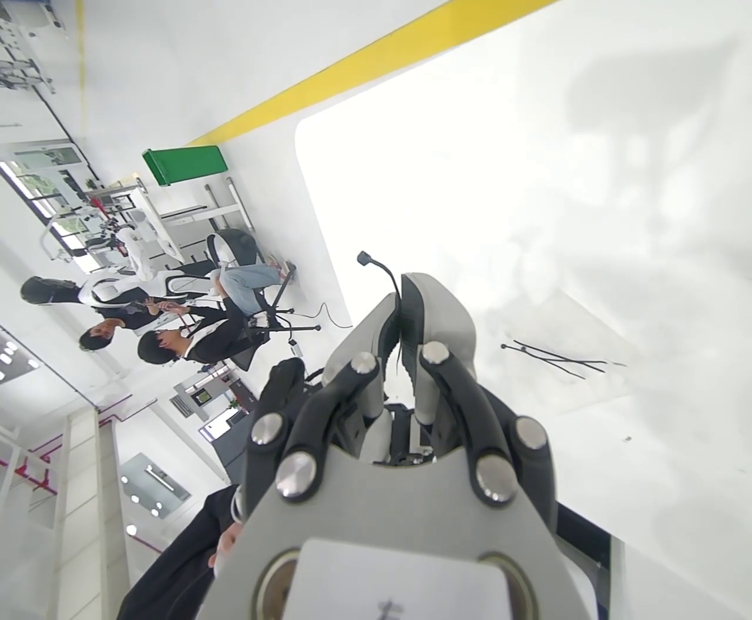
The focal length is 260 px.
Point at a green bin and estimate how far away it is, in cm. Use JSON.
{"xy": [171, 167], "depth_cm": 194.4}
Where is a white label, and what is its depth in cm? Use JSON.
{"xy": [341, 580], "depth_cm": 4.4}
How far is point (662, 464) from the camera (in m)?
0.265
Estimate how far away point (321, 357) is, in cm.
296.1
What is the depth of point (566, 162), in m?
0.204
